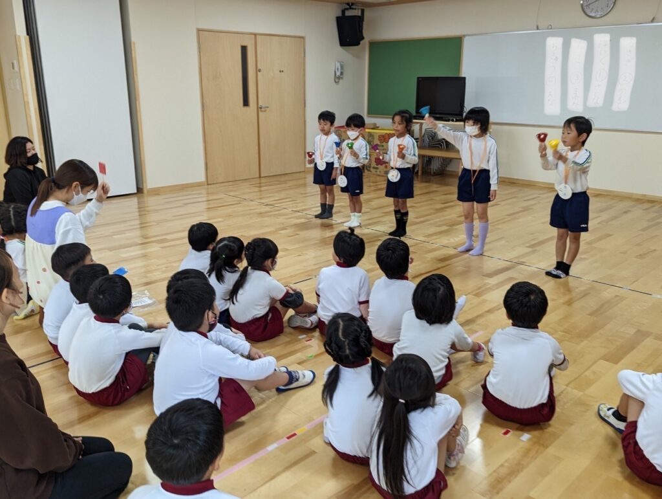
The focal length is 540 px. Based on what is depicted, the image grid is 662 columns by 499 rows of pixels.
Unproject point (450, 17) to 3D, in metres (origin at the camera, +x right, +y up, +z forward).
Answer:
(1.79, 3.47, 8.06)

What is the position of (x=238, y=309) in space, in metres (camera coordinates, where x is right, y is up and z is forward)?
(-0.50, -0.32, 2.90)

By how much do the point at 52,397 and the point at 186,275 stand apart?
885 millimetres

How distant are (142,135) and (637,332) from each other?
5.99m

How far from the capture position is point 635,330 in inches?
125

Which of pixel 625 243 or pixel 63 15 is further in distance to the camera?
pixel 63 15

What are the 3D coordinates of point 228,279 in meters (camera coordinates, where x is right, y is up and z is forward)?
(-0.56, -0.17, 2.96)

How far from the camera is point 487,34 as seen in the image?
772 cm

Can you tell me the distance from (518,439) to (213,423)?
1.40 meters

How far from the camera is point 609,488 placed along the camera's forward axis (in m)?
1.90

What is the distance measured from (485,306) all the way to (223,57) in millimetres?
5638

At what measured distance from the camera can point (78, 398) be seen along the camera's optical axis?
2479 mm

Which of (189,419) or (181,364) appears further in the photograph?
(181,364)

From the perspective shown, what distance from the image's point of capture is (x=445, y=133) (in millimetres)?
4512

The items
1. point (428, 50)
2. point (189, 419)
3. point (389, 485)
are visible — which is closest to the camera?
point (189, 419)

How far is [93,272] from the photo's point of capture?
240cm

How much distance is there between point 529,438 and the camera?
7.16 ft

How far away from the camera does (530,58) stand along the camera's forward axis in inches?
289

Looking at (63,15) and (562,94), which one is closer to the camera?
(63,15)

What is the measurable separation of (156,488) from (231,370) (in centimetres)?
75

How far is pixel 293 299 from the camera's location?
3023mm

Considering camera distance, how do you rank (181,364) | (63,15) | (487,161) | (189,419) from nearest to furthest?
(189,419)
(181,364)
(487,161)
(63,15)

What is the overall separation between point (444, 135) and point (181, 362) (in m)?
3.23
